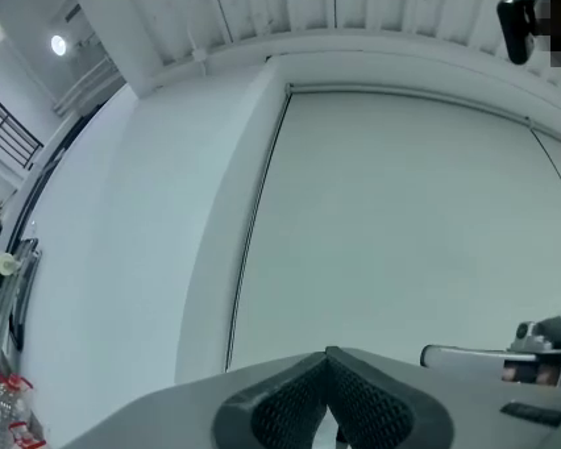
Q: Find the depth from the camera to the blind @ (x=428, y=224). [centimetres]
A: approximately 57.7 centimetres
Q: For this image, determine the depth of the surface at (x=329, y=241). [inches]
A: approximately 25.4 inches
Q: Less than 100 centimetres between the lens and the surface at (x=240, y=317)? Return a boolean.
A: true
